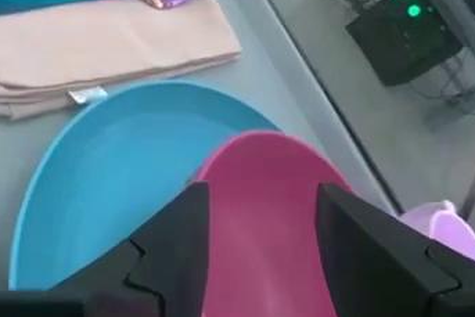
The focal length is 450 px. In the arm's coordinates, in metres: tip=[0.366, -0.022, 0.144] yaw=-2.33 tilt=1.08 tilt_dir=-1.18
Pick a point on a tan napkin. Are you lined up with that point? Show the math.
Tan napkin: at (75, 28)
Where the gripper would land if lowered vertically: (40, 301)
Offset right in the picture ≈ -0.014 m, ignoring height (the point only appears right of the landing spot because of the viewpoint)
Offset up in the picture ≈ 0.172 m
Picture right, in the arm's axes = (cos(yaw), sin(yaw)) = (cos(-2.33), sin(-2.33)) = (-0.688, -0.725)
Picture up, in the arm's axes = (-sin(yaw), cos(yaw)) = (0.725, -0.688)
Move = offset right × picture right + offset up × picture up = -0.014 × (-0.688, -0.725) + 0.172 × (0.725, -0.688) = (0.134, -0.108) m
Goal = tip + move = (0.366, -0.022) + (0.134, -0.108) = (0.500, -0.130) m
Distance to move = √(0.134² + (-0.108)²) = 0.172 m
Lined up (within 0.02 m)? 0.172 ≥ 0.02, so no
